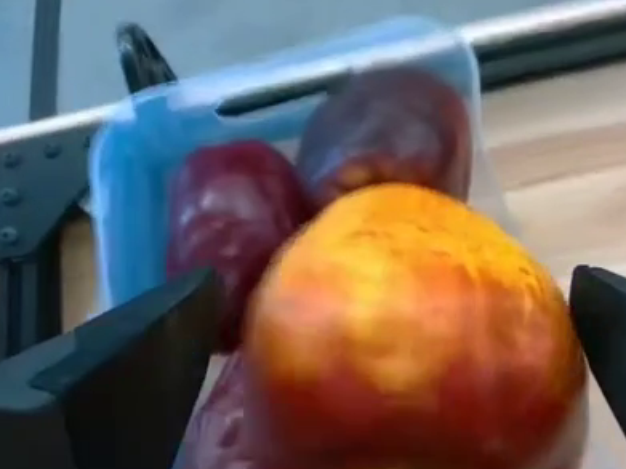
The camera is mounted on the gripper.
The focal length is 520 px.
the fruit at (x=386, y=133) from gripper fingertips: 48 mm
